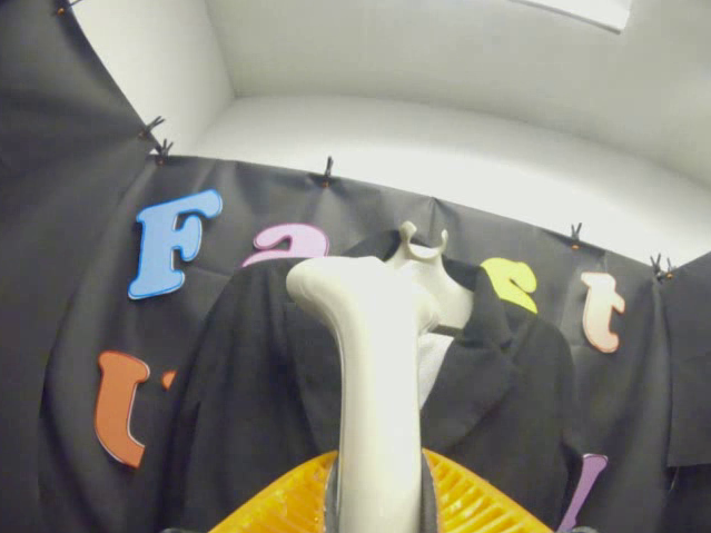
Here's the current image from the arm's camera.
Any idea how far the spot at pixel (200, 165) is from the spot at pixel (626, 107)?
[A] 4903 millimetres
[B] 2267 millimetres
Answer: [B]
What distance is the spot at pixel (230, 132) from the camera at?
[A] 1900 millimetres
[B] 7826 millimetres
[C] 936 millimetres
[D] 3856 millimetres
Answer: [A]
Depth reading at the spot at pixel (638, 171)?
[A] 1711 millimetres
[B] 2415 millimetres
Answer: [A]
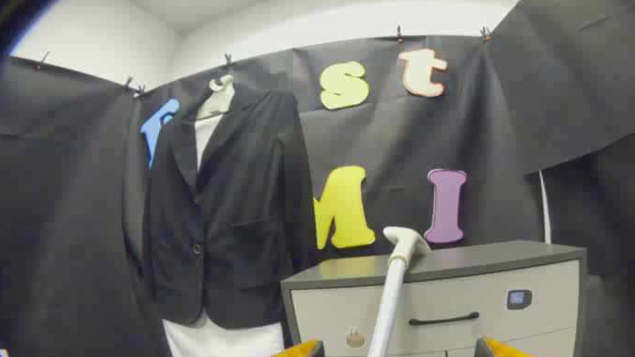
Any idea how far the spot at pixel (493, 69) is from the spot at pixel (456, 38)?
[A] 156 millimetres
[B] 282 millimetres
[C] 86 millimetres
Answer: [B]
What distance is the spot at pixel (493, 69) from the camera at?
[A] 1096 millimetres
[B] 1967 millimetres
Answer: [A]
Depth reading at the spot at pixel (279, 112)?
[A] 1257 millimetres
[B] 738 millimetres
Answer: [B]
